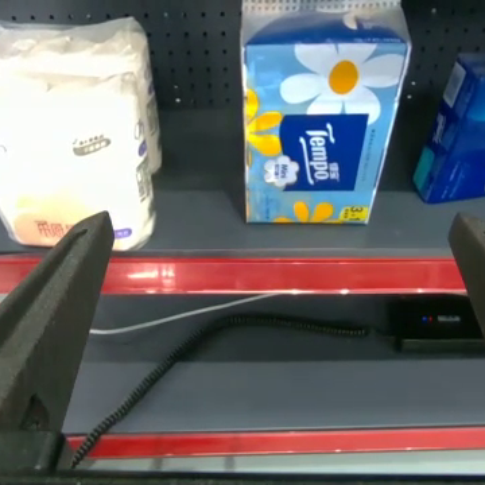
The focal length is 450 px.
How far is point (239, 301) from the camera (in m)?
0.885
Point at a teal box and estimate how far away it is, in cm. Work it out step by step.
Position in the image: (325, 58)
Endpoints: (244, 117), (395, 114)
Span in the image = √((395 − 244)² + (117 − 114)²) = 151 px
Real span ≈ 13.1 cm
Depth = focal length × real span ÷ span in the image = 450 × 13.1 ÷ 151 = 39.0 cm
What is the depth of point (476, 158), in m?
0.470
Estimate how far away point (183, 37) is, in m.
0.571
